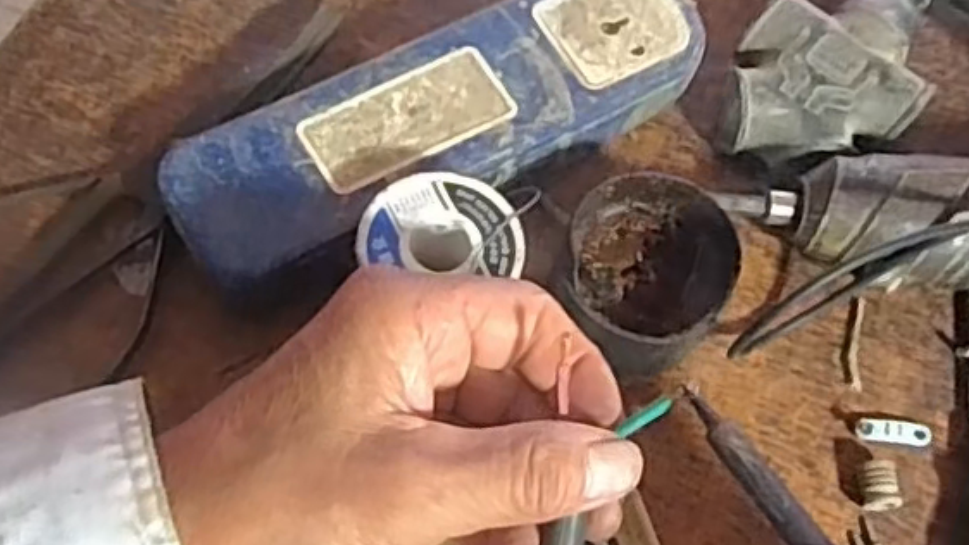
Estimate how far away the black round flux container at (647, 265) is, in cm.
33.4
